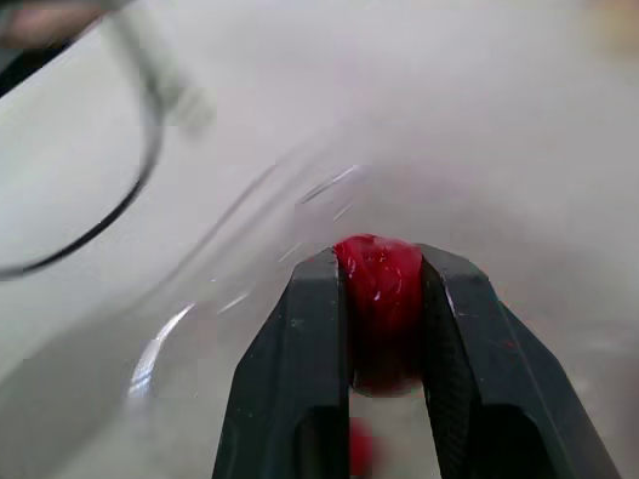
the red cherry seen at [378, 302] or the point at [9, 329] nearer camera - the red cherry seen at [378, 302]
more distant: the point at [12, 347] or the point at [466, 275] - the point at [12, 347]
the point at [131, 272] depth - 12.8 inches
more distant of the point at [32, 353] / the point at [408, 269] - the point at [32, 353]
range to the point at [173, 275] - 12.1 inches
